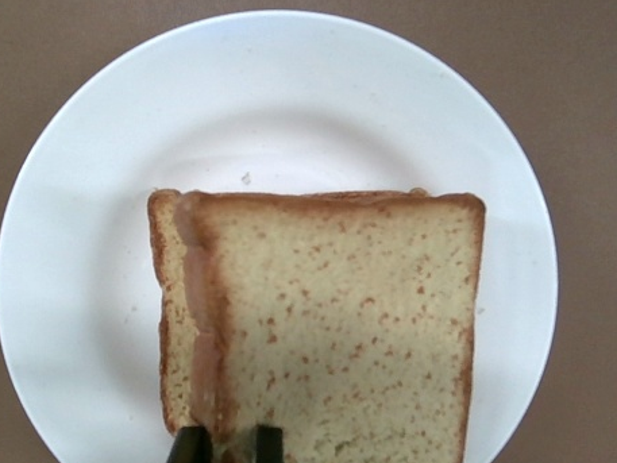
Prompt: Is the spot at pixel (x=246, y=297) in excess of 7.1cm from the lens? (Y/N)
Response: Y

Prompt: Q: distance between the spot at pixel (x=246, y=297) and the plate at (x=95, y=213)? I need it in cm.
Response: 10.0cm

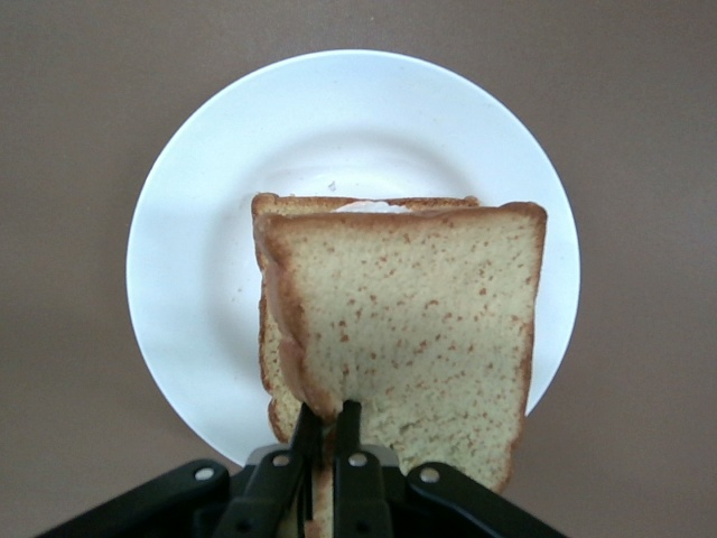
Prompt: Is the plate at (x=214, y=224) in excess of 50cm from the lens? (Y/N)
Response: N

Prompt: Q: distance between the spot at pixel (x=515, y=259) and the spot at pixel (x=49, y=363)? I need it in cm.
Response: 26.8cm

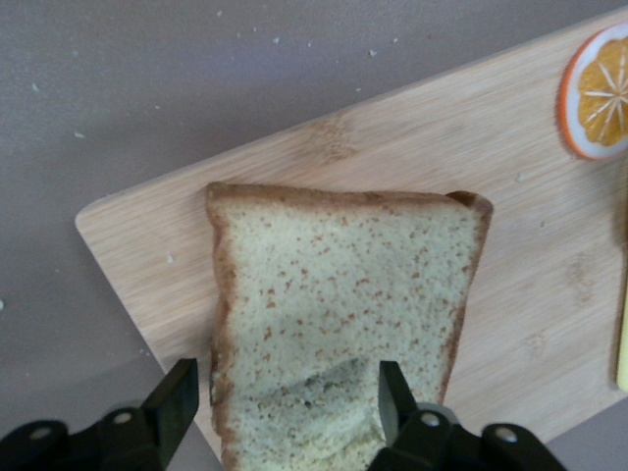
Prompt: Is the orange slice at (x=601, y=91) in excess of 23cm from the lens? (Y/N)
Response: N

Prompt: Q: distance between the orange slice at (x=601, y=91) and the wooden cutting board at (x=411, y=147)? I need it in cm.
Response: 9.4cm

